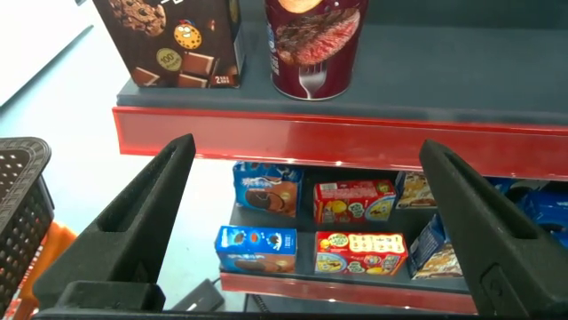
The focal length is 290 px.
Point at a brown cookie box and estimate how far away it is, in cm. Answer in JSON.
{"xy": [173, 40], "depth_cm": 20.4}
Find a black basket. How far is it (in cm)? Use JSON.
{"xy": [22, 213], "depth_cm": 26.6}
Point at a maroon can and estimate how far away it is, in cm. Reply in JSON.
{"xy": [315, 44], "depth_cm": 18.9}
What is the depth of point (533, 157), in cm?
21.1
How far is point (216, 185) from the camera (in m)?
1.34
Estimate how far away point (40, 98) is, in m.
1.68
